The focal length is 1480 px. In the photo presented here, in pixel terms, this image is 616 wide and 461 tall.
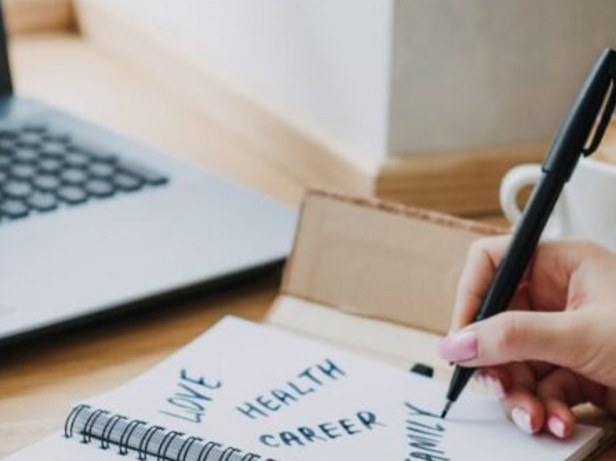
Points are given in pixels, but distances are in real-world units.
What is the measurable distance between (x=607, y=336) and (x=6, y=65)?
1.72 ft

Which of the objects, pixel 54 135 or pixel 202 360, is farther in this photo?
pixel 54 135

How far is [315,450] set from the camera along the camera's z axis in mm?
641

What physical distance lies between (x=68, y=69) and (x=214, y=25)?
0.54 ft

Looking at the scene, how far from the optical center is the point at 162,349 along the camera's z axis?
76 centimetres

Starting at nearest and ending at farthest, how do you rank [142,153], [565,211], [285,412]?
1. [285,412]
2. [565,211]
3. [142,153]

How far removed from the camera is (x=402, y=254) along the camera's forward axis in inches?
30.7

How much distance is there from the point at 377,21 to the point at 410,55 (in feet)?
0.10

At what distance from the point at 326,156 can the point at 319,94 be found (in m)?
0.05

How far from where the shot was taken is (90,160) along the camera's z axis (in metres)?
0.93

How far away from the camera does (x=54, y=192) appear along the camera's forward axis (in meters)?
0.89

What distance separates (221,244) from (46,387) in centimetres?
15

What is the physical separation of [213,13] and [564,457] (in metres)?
0.60

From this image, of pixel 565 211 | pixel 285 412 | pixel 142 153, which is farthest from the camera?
pixel 142 153

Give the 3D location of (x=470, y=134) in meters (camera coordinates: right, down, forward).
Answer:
(0.11, -0.06, 0.98)

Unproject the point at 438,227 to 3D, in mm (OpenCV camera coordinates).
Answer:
(68, -2, 774)

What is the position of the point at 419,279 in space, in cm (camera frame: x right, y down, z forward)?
(6, 3, 77)

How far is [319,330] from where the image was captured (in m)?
0.77

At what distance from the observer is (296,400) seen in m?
0.68

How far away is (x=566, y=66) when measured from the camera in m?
0.99

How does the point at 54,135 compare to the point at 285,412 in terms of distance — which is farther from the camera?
the point at 54,135

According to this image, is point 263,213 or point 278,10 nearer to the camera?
point 263,213

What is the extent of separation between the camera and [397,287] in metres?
0.78
